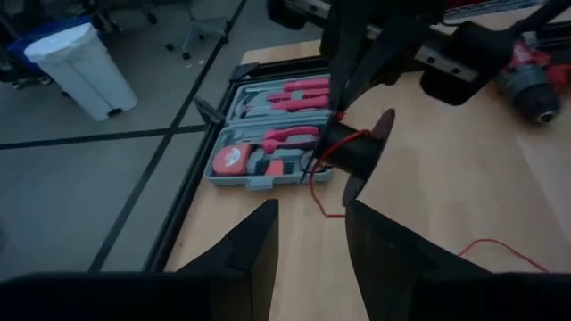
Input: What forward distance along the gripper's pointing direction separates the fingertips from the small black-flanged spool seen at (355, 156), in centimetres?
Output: 7 centimetres ahead.
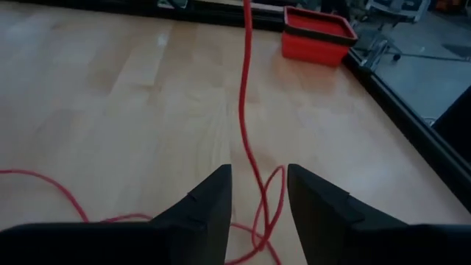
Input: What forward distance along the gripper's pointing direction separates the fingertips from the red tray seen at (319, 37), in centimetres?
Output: 29 centimetres ahead.
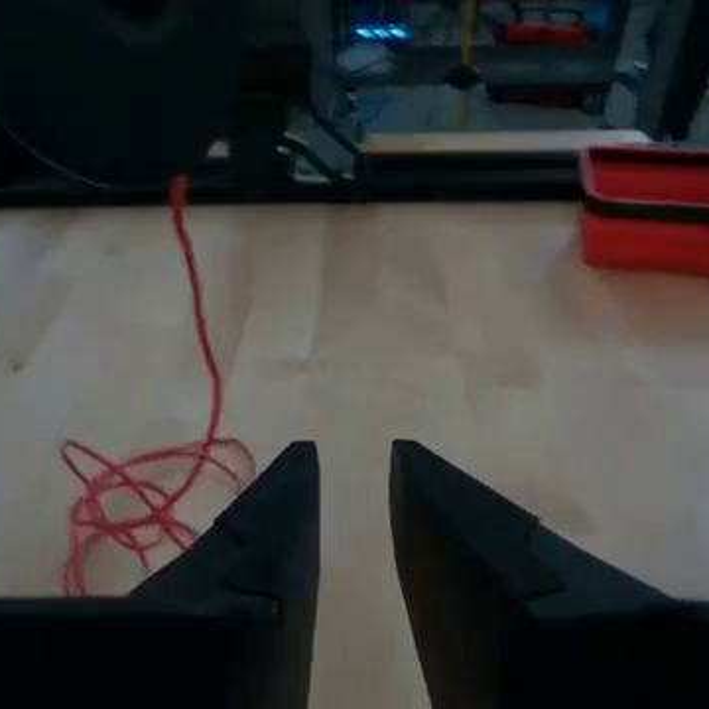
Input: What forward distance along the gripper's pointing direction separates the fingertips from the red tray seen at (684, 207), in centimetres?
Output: 31 centimetres ahead.
